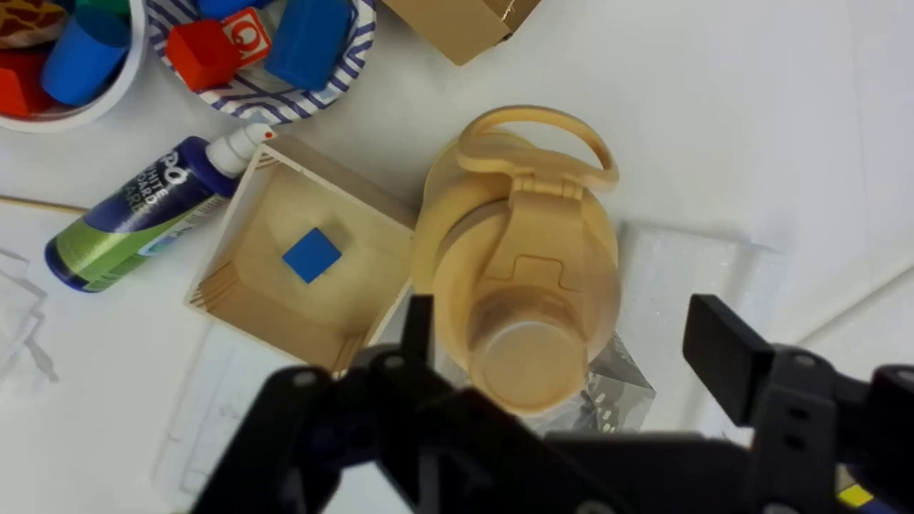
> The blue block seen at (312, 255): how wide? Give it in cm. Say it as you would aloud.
Three centimetres.
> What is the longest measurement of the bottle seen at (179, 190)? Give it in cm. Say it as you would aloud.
Eighteen centimetres.
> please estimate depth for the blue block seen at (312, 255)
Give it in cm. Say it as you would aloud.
Thirty-nine centimetres.
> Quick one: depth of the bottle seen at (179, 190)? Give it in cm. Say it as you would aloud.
Thirty-six centimetres.
